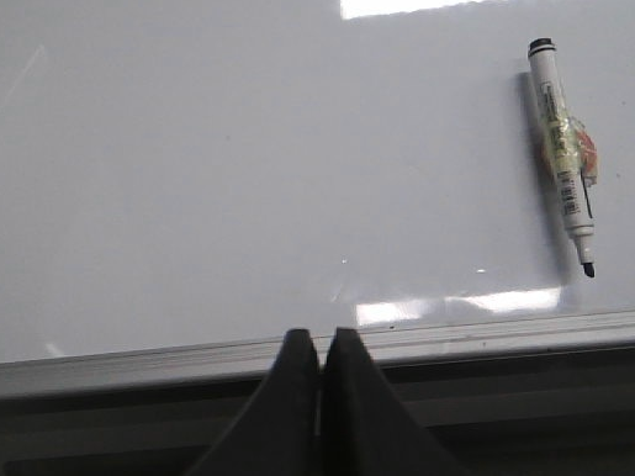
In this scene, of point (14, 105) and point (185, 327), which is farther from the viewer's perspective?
point (14, 105)

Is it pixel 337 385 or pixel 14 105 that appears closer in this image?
pixel 337 385

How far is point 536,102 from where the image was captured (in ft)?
1.174

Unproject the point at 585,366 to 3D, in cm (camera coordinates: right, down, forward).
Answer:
(14.4, 6.9, 33.4)

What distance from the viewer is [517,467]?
1.302 feet

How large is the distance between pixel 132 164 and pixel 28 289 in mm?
89

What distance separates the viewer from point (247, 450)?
7.5cm

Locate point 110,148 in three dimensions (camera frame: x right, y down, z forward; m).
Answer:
(-0.123, -0.053, 0.361)

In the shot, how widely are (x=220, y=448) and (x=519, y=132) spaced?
0.320 m

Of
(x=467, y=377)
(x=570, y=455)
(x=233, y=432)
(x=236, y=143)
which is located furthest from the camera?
(x=570, y=455)

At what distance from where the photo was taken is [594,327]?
32.9 centimetres

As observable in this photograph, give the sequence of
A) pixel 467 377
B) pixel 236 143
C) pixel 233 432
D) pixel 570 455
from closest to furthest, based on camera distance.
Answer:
1. pixel 233 432
2. pixel 467 377
3. pixel 236 143
4. pixel 570 455

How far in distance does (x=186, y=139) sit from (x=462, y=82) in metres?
0.170

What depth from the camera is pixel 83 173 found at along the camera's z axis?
0.358m

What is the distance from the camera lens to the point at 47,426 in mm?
342

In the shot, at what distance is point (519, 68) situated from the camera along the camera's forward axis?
363 millimetres

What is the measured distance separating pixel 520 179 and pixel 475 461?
0.593 ft

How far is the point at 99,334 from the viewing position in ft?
1.114

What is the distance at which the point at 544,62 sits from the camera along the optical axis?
33.8 cm

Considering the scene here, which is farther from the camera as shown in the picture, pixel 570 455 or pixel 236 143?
pixel 570 455

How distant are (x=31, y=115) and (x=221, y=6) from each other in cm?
13.3

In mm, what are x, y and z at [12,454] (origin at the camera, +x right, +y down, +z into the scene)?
(-168, 119, 348)

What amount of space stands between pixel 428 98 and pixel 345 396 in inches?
11.79
